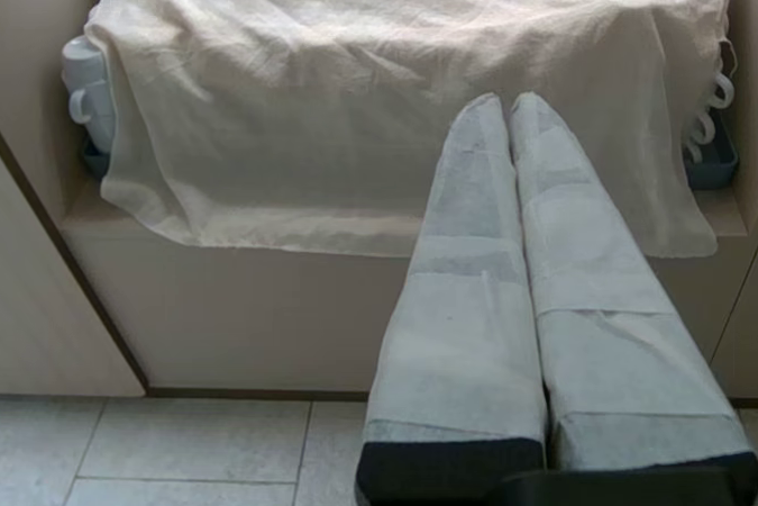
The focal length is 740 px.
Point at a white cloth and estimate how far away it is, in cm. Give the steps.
Location: (398, 72)
Edges: (111, 87), (713, 89)
Apparent size = √((713 − 111)² + (89 − 87)²) = 602 px
Actual size ≈ 67.7 cm
Depth = focal length × actual size / apparent size = 740 × 67.7 / 602 = 83.2 cm
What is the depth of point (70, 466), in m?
1.08
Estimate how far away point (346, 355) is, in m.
1.03
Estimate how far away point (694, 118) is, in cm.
83.7
